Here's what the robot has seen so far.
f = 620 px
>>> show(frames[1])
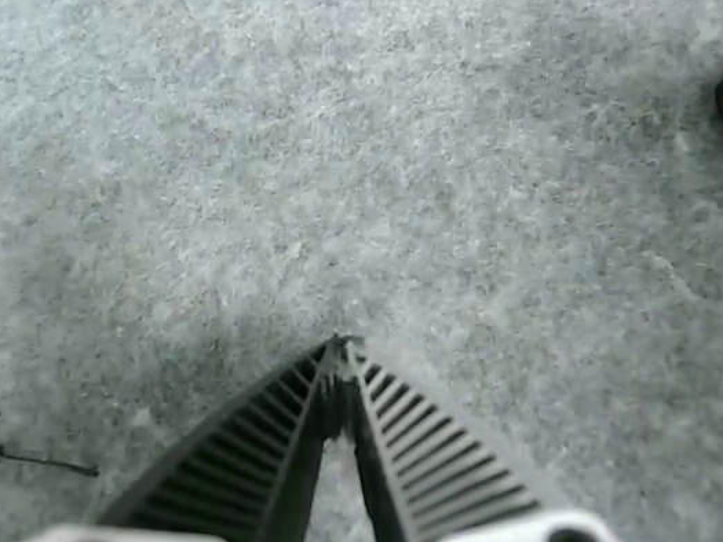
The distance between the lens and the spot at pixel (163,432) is 6.8 inches.
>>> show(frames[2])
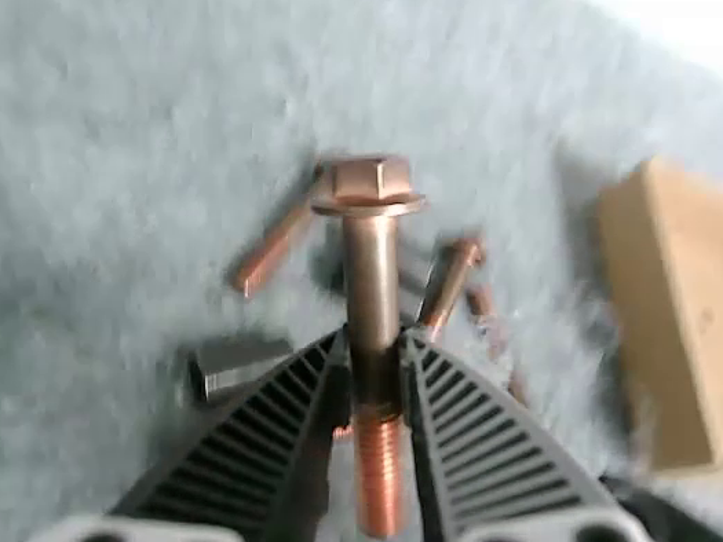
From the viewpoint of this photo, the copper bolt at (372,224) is 4.1 inches away.
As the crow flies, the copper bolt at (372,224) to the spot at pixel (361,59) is 9.0 inches.
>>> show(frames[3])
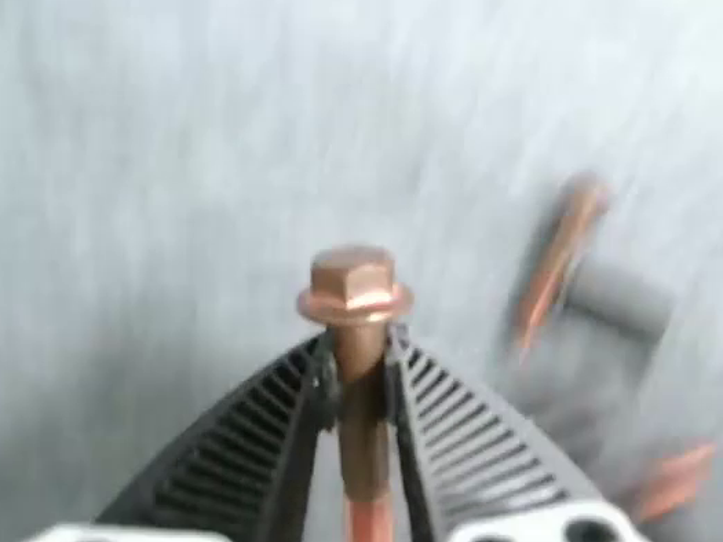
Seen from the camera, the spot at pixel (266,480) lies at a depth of 3.6 inches.
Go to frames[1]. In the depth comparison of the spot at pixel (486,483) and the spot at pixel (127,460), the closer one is the spot at pixel (486,483).
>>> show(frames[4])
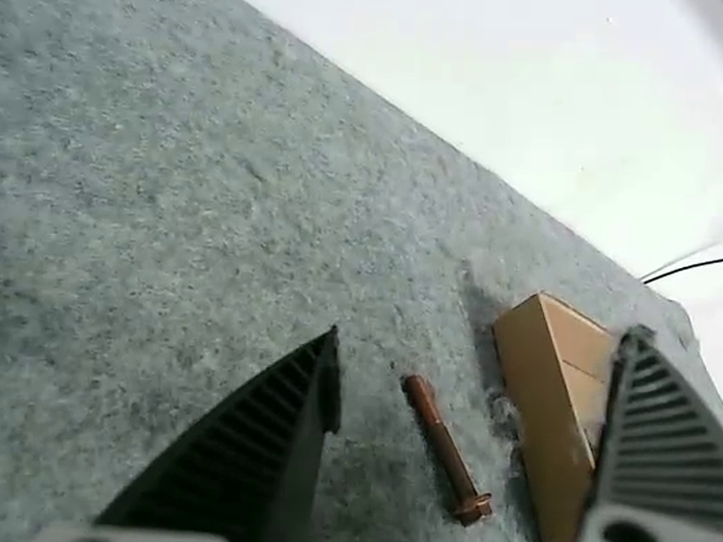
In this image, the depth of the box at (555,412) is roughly 13.3 inches.
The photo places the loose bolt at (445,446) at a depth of 11.5 inches.
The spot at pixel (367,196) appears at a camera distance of 15.2 inches.
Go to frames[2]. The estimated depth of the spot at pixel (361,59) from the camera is 12.3 inches.
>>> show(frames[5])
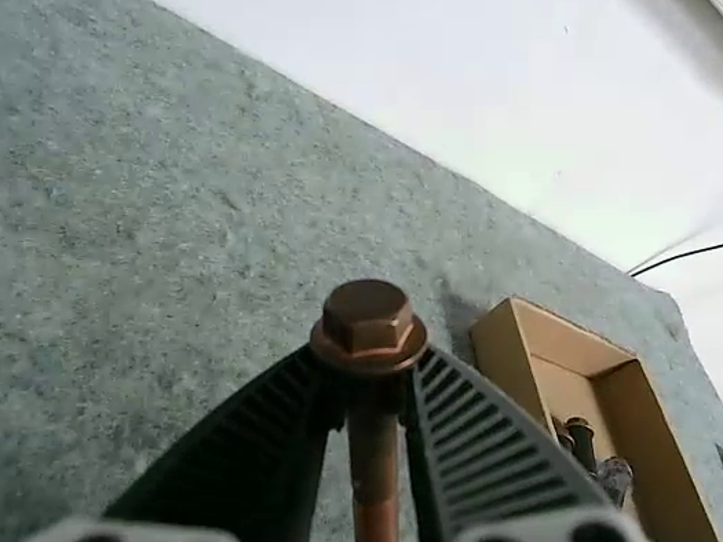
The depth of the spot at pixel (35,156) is 11.0 inches.
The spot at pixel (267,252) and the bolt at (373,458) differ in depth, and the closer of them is the bolt at (373,458).
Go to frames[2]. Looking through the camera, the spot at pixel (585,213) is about 14.0 inches away.
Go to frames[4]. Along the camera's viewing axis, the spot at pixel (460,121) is 20.2 inches out.
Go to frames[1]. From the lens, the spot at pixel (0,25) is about 9.4 inches away.
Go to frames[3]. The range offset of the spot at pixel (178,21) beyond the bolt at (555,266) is 2.3 inches.
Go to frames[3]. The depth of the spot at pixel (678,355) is 8.6 inches.
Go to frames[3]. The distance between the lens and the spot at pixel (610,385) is 8.1 inches.
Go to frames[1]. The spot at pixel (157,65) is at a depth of 8.6 inches.
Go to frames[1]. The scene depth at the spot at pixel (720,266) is 6.3 inches.
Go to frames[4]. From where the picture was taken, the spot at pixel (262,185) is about 12.6 inches away.
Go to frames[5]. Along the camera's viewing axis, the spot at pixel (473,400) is 4.2 inches out.
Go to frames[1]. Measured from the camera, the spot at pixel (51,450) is 7.0 inches away.
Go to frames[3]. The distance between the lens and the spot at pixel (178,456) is 3.8 inches.
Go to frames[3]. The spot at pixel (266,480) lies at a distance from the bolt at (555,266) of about 6.2 inches.
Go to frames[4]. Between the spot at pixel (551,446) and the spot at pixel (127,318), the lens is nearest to the spot at pixel (127,318).
